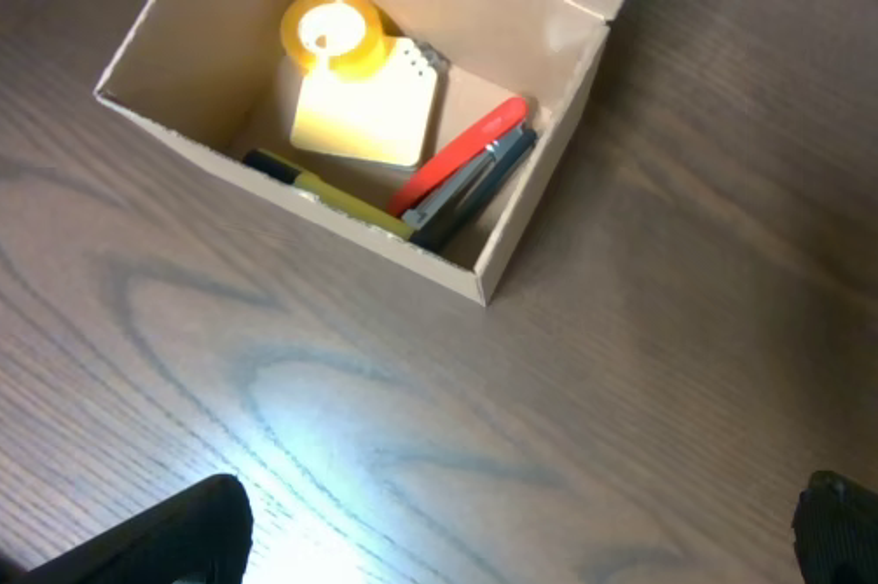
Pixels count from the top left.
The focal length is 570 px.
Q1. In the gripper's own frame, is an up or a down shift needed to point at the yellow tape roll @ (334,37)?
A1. up

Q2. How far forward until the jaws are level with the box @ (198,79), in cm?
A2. about 24.7 cm

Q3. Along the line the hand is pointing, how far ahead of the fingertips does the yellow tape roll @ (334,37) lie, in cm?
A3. about 29.6 cm

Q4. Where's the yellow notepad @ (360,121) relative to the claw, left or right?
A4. left

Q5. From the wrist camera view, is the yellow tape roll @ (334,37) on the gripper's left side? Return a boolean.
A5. true

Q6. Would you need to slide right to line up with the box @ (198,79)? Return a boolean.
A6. false

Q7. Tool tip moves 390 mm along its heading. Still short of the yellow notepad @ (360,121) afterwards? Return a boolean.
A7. false

